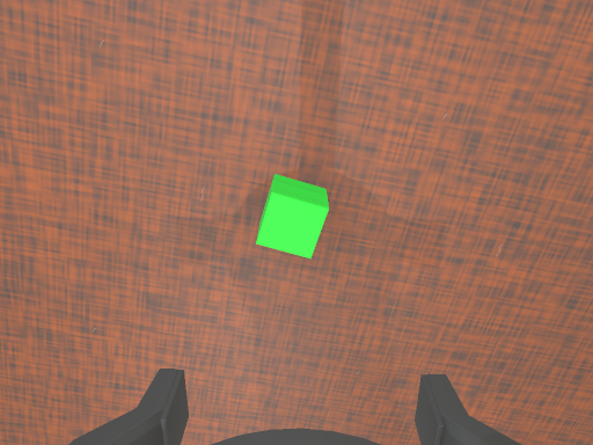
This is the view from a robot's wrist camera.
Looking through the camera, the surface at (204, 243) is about 36.0 cm away.
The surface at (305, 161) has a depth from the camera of 33.2 cm.
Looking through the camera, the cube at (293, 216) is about 30.6 cm away.
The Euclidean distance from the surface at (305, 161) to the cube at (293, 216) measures 4.8 cm.
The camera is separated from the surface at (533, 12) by 29.0 cm.
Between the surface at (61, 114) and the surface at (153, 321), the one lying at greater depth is the surface at (153, 321).
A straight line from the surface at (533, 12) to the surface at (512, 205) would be 13.3 cm long.
